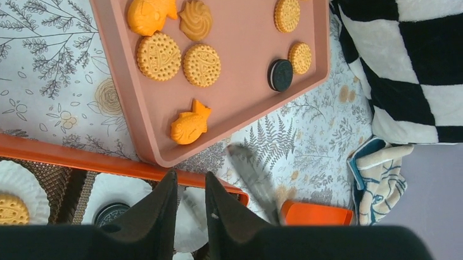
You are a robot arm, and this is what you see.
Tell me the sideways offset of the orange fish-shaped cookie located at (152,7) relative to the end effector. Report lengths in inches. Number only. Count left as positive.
+1.5
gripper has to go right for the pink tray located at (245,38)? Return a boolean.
True
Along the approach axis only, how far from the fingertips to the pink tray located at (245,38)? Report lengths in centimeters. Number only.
24.6
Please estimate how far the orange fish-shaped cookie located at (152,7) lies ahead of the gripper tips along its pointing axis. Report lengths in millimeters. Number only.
177
